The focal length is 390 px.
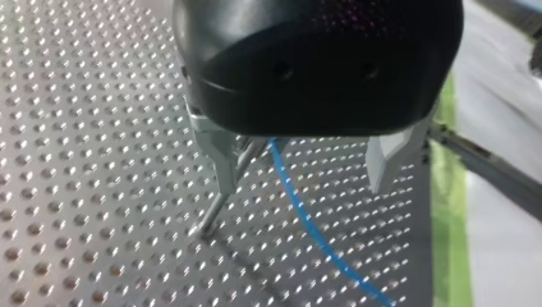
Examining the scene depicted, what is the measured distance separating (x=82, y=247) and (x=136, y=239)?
35 mm

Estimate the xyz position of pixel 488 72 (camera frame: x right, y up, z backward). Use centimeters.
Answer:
(42.5, 18.6, -77.7)

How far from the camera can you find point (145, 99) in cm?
36.6

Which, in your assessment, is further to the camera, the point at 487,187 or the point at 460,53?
the point at 460,53

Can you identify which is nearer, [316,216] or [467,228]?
[316,216]

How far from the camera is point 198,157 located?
35.2cm

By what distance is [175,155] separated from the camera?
0.345 m

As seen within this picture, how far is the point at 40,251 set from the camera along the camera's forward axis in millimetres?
256

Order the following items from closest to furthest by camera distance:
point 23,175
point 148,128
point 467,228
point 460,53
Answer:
point 23,175 → point 148,128 → point 467,228 → point 460,53

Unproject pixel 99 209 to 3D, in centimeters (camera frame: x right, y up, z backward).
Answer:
(-13.0, -3.2, -28.8)

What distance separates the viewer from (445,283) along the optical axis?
15.42 inches

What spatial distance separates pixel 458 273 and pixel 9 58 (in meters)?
0.470

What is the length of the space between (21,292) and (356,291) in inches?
9.89

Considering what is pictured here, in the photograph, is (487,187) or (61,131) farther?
(487,187)

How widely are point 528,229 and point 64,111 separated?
0.551m

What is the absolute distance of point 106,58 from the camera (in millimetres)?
378

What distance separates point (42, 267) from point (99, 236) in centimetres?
3.9

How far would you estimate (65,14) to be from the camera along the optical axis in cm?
38.6

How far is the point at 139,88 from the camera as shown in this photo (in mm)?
371

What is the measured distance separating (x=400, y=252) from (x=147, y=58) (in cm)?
32.3

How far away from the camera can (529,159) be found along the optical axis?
0.626 meters

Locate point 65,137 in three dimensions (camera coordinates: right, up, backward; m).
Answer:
(-0.167, 0.022, -0.310)

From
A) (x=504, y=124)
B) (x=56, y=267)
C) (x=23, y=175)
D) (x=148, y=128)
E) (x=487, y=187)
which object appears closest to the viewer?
(x=56, y=267)
